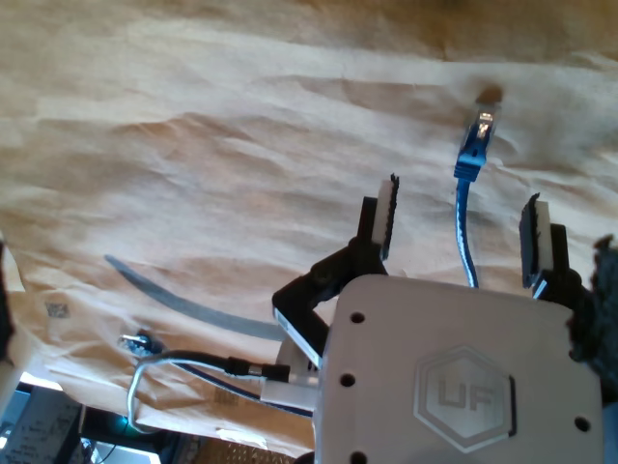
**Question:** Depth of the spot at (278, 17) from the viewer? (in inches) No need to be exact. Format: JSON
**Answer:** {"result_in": 9}

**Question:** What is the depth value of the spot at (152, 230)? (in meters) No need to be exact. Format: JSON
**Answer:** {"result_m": 0.40}

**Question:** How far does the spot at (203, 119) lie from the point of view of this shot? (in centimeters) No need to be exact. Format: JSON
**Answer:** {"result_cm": 30}

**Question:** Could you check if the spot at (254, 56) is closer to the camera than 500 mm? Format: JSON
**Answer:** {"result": true}

